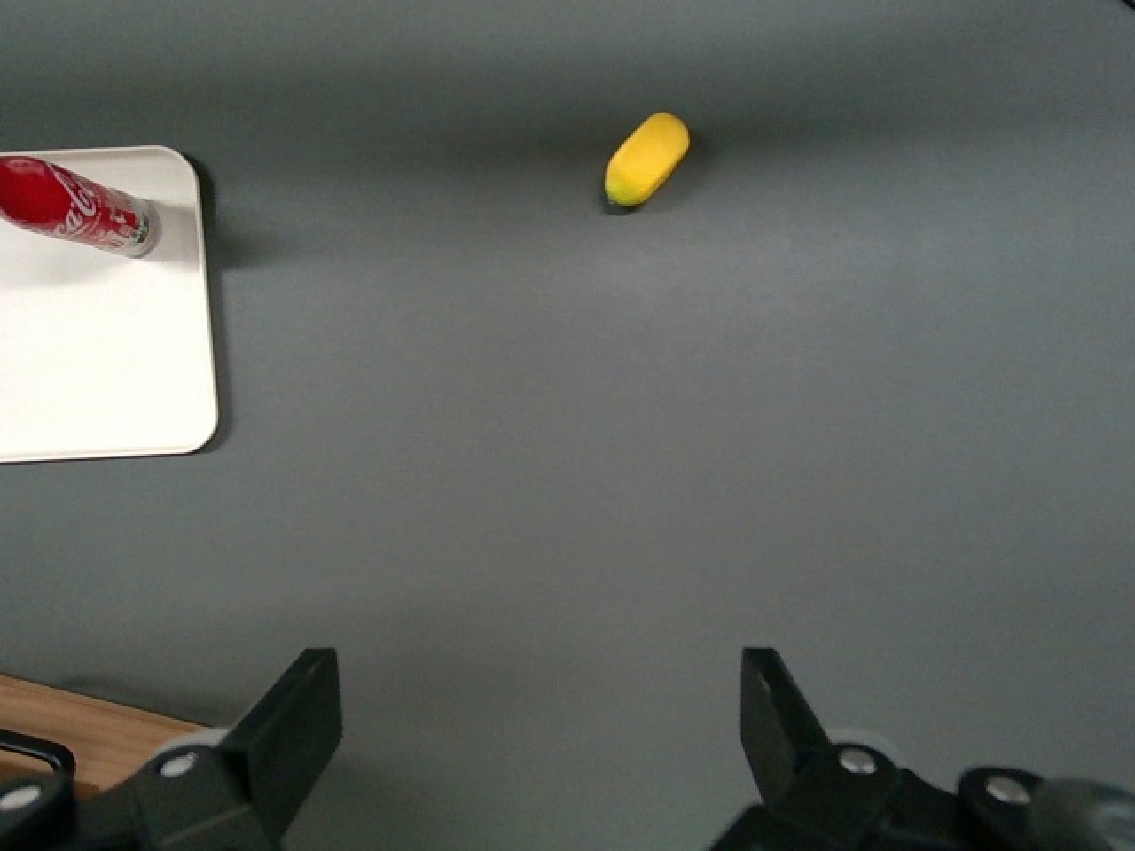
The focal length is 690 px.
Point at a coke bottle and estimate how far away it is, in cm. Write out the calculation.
Pixel: (75, 202)
Edge pixels: (65, 240), (85, 178)
Size in pixels = √((85 - 65)² + (240 - 178)²) = 65 px
Physical size ≈ 4.9 cm
Depth = focal length × physical size / size in pixels = 690 × 4.9 / 65 = 52.0 cm
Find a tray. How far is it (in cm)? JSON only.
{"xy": [107, 355], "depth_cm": 60.1}
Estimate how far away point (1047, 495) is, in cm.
62.4
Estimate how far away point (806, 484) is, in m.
0.62
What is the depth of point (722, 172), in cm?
59.9
